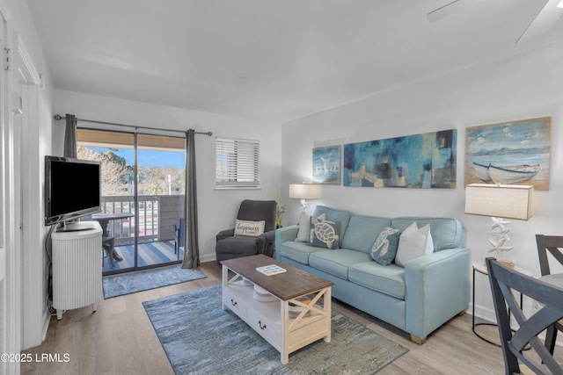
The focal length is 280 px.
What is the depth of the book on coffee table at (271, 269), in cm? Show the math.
Opposite edges: (255, 268), (286, 270)
Real size: about 29.3 cm
Size in pixels = sqrt((286 - 255)^2 + (270 - 268)^2) = 31 px
Depth = focal length * real size / size in pixels = 280 * 29.3 / 31 = 264.6 cm
